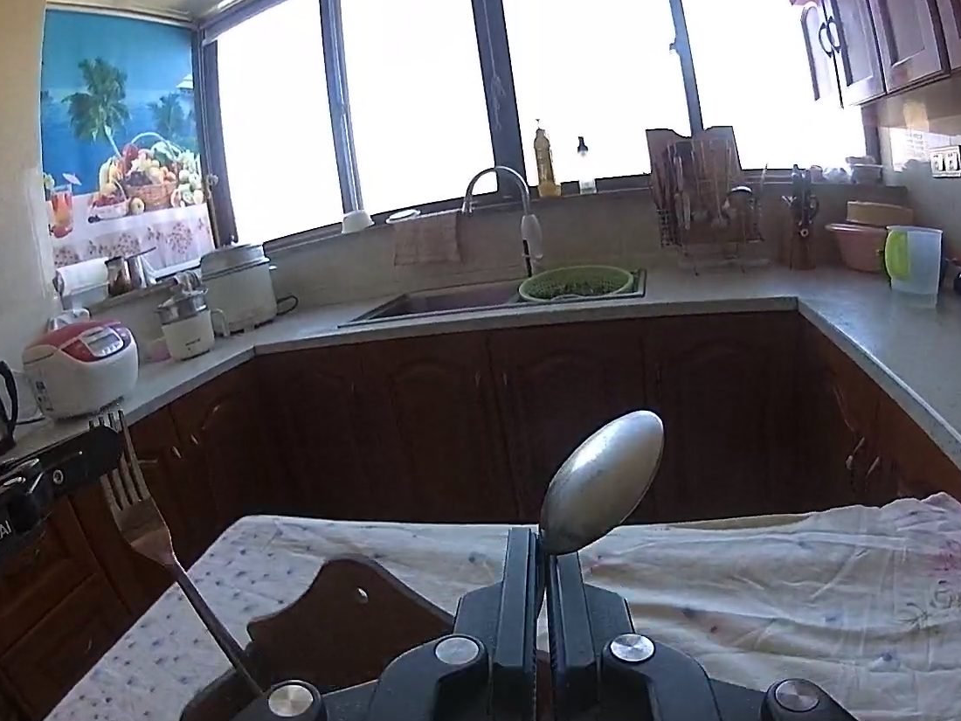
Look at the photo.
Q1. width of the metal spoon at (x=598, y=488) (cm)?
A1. 1.8 cm

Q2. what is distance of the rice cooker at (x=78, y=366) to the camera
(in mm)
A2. 871 mm

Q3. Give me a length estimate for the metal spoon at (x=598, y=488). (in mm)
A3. 40 mm

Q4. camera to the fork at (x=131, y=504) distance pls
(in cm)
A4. 17.4 cm

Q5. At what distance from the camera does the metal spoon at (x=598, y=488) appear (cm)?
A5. 11.3 cm

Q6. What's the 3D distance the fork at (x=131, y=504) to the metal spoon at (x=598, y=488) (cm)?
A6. 19.1 cm

